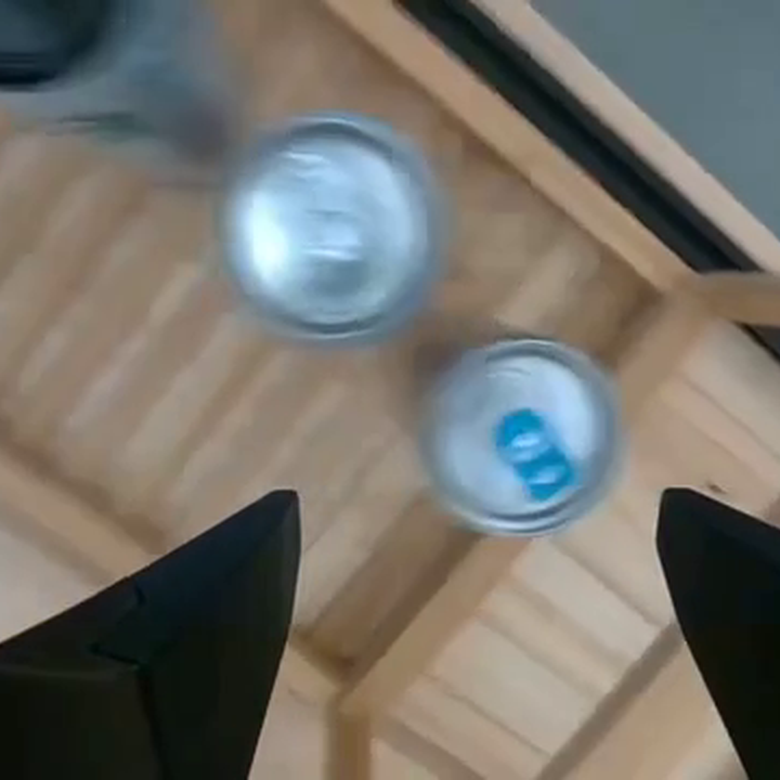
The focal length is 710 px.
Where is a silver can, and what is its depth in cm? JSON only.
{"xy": [332, 202], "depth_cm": 17.7}
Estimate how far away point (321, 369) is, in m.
0.309
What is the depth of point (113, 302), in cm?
29.8
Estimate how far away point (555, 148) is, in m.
0.290
